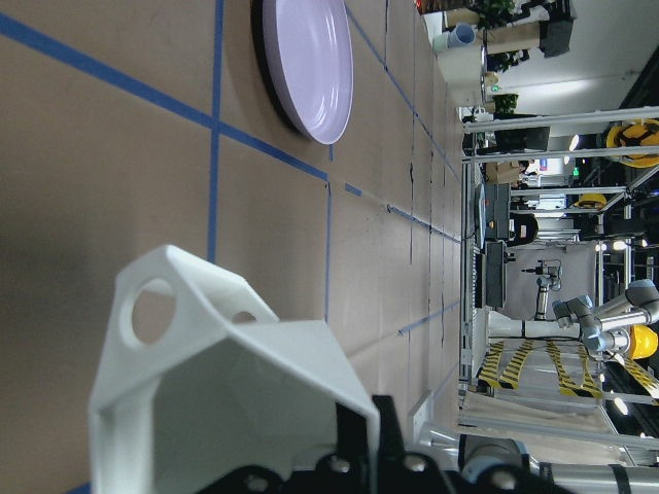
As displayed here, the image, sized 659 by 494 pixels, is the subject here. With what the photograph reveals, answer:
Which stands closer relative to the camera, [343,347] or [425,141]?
[343,347]

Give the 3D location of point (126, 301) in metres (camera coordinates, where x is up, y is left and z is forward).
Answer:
(-0.017, 0.066, 0.151)

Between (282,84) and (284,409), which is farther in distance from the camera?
(282,84)

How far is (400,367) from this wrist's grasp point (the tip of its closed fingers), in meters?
0.83

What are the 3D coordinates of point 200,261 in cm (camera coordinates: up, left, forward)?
(-0.6, 4.9, 17.4)

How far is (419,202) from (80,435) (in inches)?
37.47

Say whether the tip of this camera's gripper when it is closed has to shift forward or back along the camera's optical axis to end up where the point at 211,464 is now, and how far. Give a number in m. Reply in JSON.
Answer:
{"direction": "forward", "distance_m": 0.024}

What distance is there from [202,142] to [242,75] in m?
0.09

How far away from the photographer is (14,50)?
0.22 m

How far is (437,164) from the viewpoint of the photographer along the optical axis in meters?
1.36

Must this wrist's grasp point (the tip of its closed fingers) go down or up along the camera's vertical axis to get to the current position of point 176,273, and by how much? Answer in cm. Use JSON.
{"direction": "up", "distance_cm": 5.0}

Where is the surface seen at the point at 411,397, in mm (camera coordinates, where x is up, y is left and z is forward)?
(-337, -172, 1059)

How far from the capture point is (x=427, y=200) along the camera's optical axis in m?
1.22

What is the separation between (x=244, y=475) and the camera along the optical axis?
0.344ft

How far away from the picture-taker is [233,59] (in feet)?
1.28

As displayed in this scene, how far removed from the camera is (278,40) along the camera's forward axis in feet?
1.33

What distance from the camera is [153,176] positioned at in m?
0.31

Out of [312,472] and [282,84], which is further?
[282,84]

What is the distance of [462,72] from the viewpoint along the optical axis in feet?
5.10

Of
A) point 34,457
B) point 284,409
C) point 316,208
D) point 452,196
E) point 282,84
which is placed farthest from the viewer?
point 452,196

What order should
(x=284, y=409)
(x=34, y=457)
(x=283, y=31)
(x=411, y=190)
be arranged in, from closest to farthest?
(x=284, y=409), (x=34, y=457), (x=283, y=31), (x=411, y=190)

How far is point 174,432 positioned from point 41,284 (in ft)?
0.39

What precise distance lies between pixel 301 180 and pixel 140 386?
0.40m

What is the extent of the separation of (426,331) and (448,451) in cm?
28.7

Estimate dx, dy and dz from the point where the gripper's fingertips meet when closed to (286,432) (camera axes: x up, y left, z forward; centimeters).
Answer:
(-2.0, 3.2, 4.1)

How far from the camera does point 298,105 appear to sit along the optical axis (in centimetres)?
49.9

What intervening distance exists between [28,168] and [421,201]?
3.252 ft
